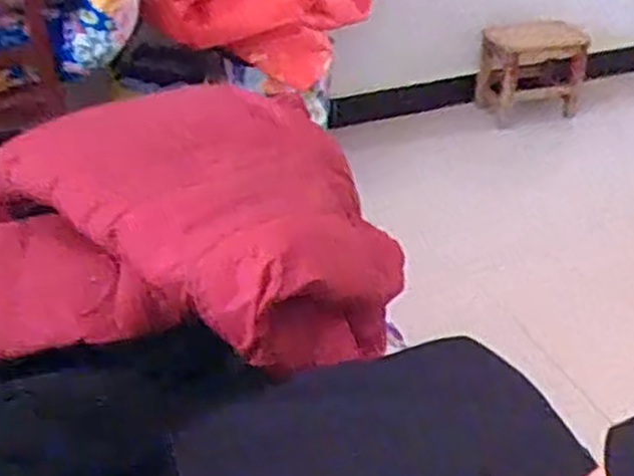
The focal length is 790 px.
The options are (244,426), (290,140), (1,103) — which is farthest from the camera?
(1,103)

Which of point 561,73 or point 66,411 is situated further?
point 561,73

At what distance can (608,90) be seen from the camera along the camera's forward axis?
270.6cm

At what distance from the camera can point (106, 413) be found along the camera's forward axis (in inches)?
28.28

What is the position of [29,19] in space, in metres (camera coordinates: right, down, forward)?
(-0.515, -0.391, 1.411)

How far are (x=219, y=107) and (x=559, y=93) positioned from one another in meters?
1.818

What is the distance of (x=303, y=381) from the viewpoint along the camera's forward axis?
2.215 feet

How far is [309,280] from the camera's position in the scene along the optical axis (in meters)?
0.720

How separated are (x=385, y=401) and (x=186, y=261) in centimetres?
23.6

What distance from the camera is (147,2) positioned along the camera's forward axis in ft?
5.266

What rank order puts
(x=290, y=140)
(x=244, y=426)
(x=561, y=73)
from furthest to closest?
1. (x=561, y=73)
2. (x=290, y=140)
3. (x=244, y=426)

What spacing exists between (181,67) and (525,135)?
1.148m

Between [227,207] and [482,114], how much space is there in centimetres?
176.9

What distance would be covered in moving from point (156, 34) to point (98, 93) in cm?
22.1

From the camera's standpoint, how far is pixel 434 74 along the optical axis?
2.440 m

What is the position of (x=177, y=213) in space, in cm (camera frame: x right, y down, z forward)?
(-13.3, -2.3, 75.1)

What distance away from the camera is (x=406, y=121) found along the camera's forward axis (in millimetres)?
2463

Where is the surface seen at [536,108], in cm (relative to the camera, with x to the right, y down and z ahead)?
(67.0, -39.4, 245.1)

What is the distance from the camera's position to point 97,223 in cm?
77.9

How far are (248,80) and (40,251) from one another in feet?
3.434

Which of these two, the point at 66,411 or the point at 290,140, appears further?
the point at 290,140

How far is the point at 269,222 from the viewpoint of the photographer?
745 millimetres

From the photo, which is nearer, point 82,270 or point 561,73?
point 82,270
